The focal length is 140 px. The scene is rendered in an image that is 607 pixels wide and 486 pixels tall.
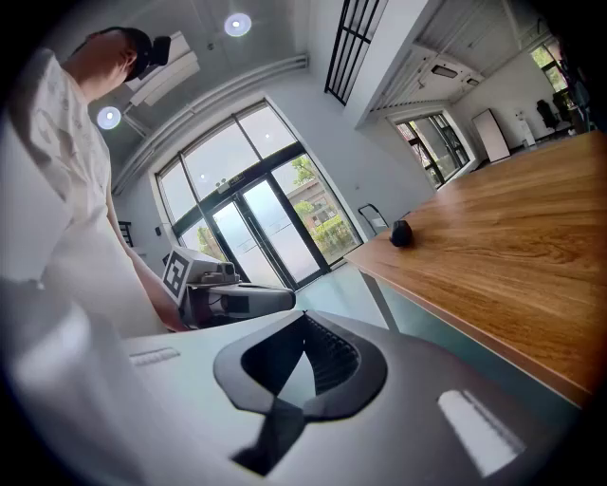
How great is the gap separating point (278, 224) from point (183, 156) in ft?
10.08

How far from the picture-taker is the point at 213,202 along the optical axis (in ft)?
9.21

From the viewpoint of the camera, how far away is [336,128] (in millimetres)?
2488

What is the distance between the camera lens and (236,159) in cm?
275.6

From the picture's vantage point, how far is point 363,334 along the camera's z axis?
0.07 meters

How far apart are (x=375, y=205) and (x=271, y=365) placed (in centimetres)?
294.5

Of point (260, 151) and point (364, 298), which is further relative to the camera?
point (260, 151)

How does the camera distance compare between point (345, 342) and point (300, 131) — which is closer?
point (345, 342)

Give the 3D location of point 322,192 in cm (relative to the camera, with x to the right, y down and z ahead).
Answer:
(39.0, -102.7, 293.4)

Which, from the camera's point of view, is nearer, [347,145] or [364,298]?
[364,298]

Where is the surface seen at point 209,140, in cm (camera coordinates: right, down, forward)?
(-231.0, -244.7, 268.5)

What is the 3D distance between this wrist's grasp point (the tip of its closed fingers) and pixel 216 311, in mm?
110

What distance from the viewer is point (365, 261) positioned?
51.5cm

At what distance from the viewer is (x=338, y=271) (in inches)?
112.26

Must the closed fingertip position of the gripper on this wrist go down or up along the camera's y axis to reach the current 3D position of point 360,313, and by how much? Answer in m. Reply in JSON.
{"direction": "down", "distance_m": 0.825}

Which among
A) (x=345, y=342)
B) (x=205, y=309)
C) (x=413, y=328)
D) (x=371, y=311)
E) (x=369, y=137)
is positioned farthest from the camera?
(x=369, y=137)

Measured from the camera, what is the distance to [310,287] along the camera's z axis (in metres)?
2.88

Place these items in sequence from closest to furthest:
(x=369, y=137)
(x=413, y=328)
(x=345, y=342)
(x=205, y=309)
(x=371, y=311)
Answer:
(x=345, y=342) → (x=205, y=309) → (x=413, y=328) → (x=371, y=311) → (x=369, y=137)

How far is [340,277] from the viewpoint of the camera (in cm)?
260.4

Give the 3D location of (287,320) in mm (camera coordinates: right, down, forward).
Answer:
(-11, 52, 86)

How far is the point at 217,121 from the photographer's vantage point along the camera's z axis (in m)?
2.53

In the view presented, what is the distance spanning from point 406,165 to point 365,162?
100.5 cm

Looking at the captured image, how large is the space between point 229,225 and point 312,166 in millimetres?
2182

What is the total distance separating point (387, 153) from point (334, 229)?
201.4cm

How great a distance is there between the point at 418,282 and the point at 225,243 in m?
3.25

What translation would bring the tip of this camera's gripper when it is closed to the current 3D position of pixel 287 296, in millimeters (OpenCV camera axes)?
(-11, 7, 41)

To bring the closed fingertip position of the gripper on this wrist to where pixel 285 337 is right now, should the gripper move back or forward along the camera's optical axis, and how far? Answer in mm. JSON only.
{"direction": "back", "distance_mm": 28}
